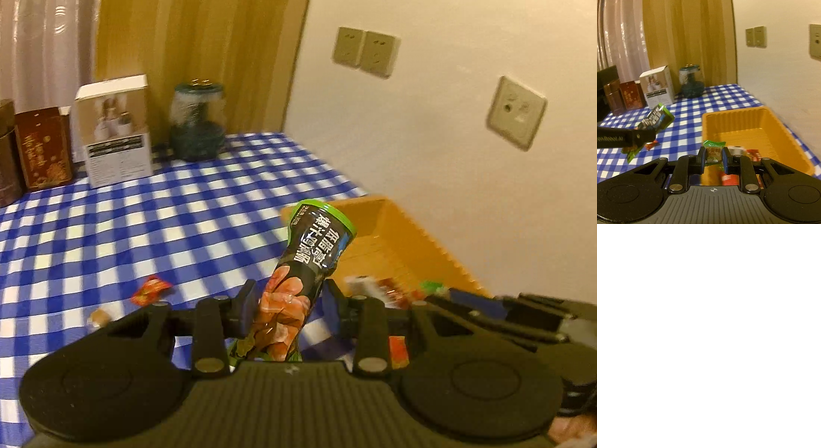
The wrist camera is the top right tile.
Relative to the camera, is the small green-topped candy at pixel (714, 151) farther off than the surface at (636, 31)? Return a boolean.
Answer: False
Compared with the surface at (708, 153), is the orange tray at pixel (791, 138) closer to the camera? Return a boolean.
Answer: False
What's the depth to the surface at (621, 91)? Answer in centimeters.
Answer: Close to 58.4 centimeters.
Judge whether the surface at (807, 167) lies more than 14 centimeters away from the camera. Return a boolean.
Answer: True
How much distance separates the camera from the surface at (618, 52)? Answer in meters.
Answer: It's about 1.205 meters away.
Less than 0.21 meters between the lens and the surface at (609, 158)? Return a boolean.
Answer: False
